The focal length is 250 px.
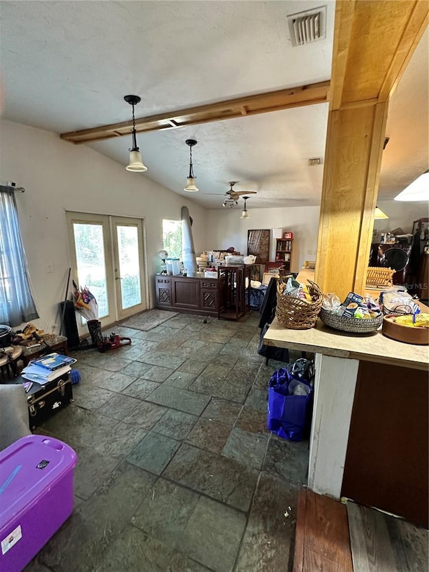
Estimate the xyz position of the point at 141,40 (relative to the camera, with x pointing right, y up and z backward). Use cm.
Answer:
(-52, 172, -175)

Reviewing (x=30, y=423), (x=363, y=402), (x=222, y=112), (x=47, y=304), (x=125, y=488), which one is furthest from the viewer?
(x=47, y=304)

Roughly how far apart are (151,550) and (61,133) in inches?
170

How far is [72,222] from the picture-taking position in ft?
12.1

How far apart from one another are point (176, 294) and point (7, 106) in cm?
366

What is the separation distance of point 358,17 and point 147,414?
2.77m

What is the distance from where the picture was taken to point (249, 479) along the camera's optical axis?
1643 mm

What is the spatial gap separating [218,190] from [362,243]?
15.9 ft

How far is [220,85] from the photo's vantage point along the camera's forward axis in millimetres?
2293

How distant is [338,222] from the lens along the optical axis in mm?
1510

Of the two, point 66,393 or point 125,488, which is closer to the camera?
point 125,488

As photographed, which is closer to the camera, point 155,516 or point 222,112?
point 155,516

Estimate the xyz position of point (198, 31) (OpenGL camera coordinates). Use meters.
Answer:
(-0.10, 1.69, -1.66)

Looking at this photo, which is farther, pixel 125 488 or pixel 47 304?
pixel 47 304

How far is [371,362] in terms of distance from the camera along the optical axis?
1.25 metres

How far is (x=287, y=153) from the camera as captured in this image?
3.63 m

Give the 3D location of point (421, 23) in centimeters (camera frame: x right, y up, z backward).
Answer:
(76, 97, -92)

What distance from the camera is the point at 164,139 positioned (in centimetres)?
358

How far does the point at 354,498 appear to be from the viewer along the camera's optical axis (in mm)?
1419

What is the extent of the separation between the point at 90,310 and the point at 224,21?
3.52 meters

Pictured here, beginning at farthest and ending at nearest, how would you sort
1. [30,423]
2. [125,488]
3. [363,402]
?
[30,423] > [125,488] > [363,402]

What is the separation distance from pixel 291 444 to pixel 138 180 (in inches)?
193

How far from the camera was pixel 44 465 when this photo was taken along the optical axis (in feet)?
4.32
